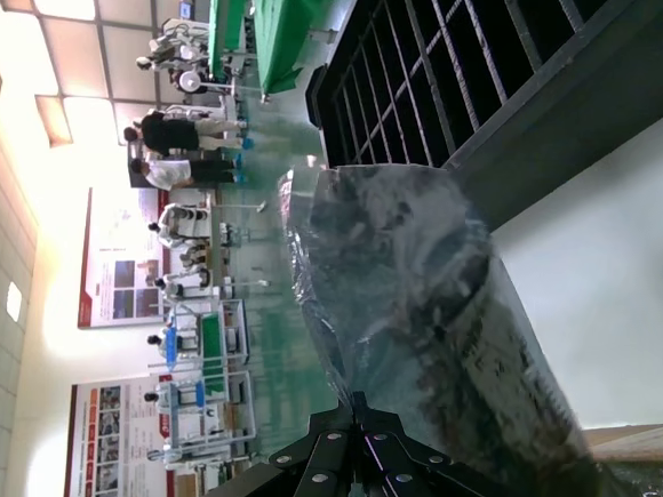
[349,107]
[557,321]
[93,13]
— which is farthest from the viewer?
[93,13]

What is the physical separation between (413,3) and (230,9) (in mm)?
4599

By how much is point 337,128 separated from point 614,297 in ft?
1.442

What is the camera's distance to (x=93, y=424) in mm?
7089

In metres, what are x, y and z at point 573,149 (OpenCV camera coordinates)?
(0.218, -0.090, 0.399)

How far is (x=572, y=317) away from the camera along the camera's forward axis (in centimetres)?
45.5

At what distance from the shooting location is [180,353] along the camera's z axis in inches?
272.05

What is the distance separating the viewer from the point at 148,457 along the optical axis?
6926 mm

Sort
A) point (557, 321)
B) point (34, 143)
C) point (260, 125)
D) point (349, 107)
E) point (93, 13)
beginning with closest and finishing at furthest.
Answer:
point (557, 321) → point (349, 107) → point (260, 125) → point (93, 13) → point (34, 143)

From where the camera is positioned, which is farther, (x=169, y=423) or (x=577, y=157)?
(x=169, y=423)

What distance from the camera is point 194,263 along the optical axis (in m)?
5.106

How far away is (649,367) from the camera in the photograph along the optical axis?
1.257 ft

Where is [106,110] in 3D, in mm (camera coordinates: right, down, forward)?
(-4119, -2537, 8155)

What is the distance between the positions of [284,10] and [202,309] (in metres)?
6.428

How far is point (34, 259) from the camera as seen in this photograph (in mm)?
7565

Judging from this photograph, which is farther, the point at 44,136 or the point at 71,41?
the point at 44,136

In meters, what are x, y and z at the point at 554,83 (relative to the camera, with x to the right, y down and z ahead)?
(0.161, -0.118, 0.317)

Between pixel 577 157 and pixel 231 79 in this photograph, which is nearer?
pixel 577 157

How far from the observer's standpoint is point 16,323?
6.895 metres

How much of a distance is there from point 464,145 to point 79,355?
8429 mm

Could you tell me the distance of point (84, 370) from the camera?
24.114 feet

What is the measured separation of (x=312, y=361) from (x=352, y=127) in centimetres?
364.8

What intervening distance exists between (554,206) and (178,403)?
23.660ft
